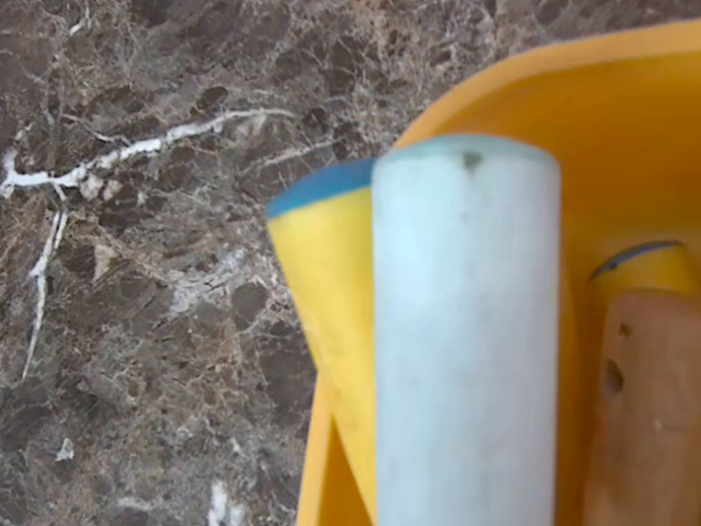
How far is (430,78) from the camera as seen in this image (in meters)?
0.228

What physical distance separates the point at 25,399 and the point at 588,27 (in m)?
0.268

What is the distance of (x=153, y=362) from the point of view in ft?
0.885

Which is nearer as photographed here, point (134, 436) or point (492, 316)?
point (492, 316)

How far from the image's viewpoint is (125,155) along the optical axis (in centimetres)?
30.7

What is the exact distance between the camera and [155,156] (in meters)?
0.296

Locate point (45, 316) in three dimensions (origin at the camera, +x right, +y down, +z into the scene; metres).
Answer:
(-0.131, 0.023, 0.312)

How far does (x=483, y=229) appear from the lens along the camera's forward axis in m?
0.077

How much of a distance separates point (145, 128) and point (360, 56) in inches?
4.28

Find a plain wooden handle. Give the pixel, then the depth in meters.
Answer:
[648,493], 0.117 meters

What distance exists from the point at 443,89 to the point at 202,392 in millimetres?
134

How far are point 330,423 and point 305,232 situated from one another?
0.186 feet

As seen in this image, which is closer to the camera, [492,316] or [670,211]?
[492,316]

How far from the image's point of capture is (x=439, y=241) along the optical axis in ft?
0.256

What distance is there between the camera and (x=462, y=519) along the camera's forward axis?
76mm

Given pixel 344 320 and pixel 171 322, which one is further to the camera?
pixel 171 322

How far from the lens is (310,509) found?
0.139 metres

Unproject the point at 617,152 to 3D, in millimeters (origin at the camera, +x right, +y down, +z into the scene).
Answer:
(61, -23, 144)

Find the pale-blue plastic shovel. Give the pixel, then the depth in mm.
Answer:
(465, 390), 77 mm
